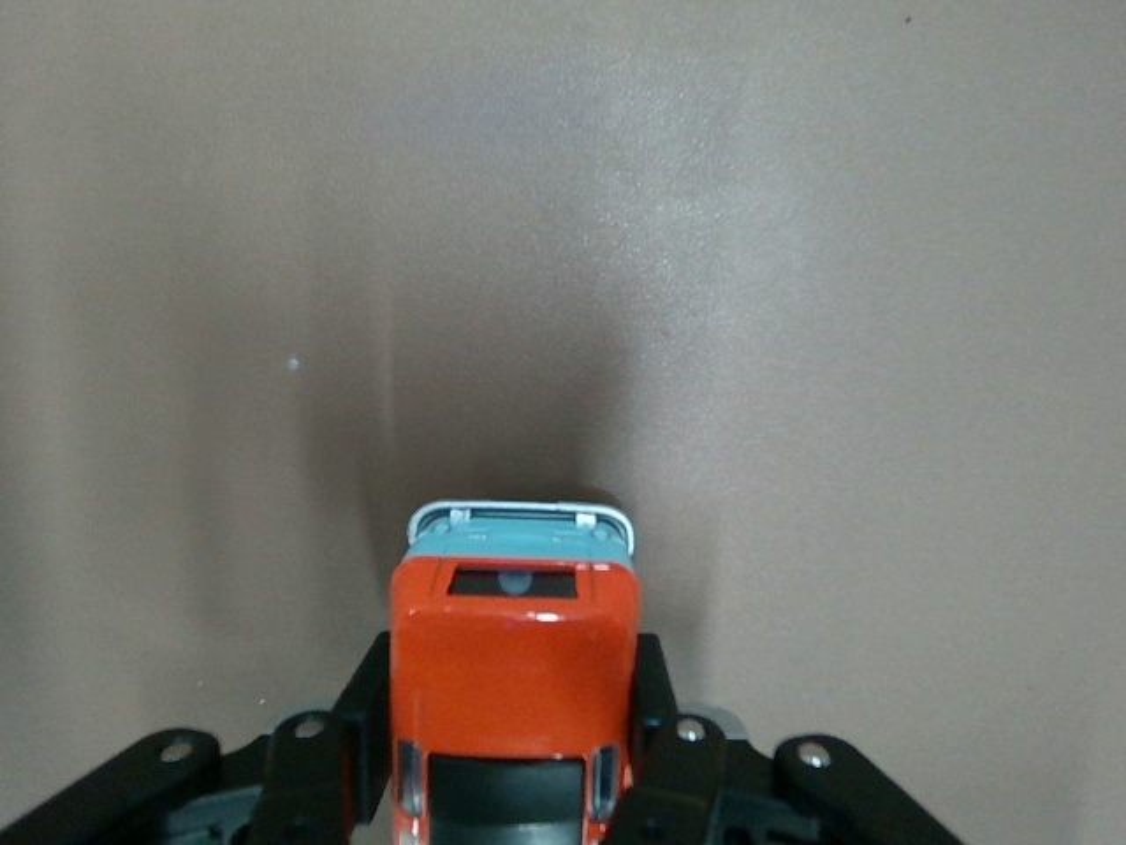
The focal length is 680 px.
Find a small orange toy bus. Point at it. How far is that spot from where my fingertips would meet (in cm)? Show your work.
Where the fingertips would meet: at (522, 673), depth ~ 16.4 cm
Small orange toy bus: at (514, 594), depth ~ 12.3 cm
Forward = object depth - fingertip depth = 12.3 - 16.4 = -4.1 cm
Right of the fingertips ~ 0.1 cm
Down from the fingertips ~ -2.9 cm
Straight-line distance = sqrt(forward**2 + right**2 + down**2) = sqrt((-4.1)**2 + 0.1**2 + (-2.9)**2) = 5.0 cm
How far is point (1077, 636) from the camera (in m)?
0.179
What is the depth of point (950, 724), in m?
0.181
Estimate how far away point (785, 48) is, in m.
0.152
